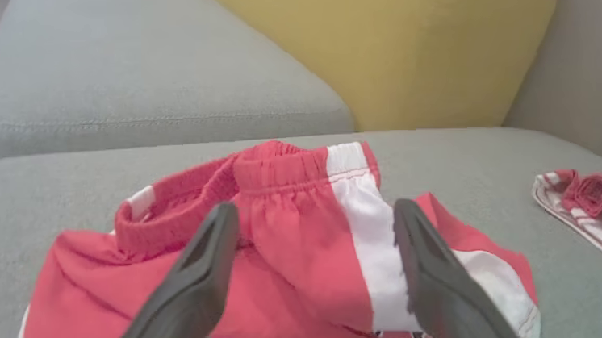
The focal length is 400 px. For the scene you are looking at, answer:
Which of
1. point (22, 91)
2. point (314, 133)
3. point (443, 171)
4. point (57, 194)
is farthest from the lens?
point (314, 133)

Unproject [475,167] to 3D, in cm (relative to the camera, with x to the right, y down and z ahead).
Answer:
(19.5, -0.2, 43.6)

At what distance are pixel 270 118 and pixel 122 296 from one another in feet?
1.420

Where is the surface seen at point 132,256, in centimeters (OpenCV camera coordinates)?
(-8.9, 4.6, 20.9)

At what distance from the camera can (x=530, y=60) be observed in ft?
2.355

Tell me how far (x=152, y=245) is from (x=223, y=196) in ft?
0.148

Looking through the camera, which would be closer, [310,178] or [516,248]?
[310,178]

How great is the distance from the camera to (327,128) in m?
0.652

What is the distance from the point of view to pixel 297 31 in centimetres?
90.9

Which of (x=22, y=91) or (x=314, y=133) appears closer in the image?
(x=22, y=91)

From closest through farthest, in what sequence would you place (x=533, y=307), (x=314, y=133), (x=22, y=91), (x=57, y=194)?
(x=533, y=307) → (x=57, y=194) → (x=22, y=91) → (x=314, y=133)

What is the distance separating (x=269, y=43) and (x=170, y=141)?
0.441 metres

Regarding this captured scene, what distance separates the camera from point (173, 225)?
0.669 ft

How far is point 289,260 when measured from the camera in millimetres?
169

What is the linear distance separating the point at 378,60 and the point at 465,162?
301 millimetres

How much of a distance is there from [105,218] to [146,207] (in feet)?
0.224

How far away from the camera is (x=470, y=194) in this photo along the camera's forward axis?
0.376 metres

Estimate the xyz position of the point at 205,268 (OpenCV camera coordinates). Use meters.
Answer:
(-0.020, 0.021, 0.082)

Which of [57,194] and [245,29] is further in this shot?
[245,29]

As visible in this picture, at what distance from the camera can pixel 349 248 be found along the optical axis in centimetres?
16.9

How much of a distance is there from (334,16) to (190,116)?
39.4 cm

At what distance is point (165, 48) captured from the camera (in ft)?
2.177

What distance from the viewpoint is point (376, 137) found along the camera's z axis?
48.9 centimetres
